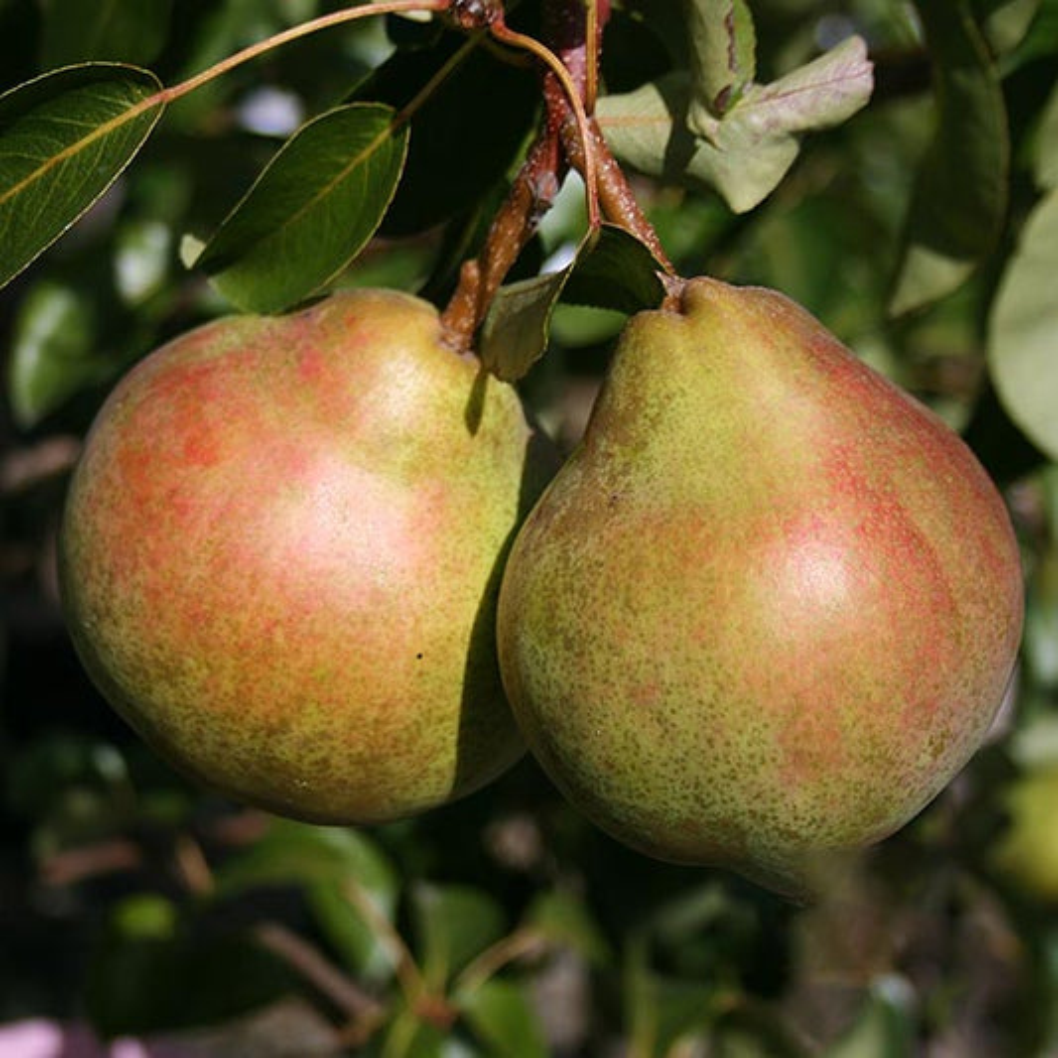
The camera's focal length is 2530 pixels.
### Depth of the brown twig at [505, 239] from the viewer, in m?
Approximately 0.390 meters.

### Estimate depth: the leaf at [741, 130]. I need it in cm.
I'd say 38.8 centimeters.

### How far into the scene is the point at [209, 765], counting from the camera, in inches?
That's 15.2 inches.

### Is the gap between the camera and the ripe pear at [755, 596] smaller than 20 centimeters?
No.

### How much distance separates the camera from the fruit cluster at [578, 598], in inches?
The camera is 14.0 inches from the fruit cluster at [578, 598].

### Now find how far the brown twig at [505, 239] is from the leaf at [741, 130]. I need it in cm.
Just about 4.0 centimeters.

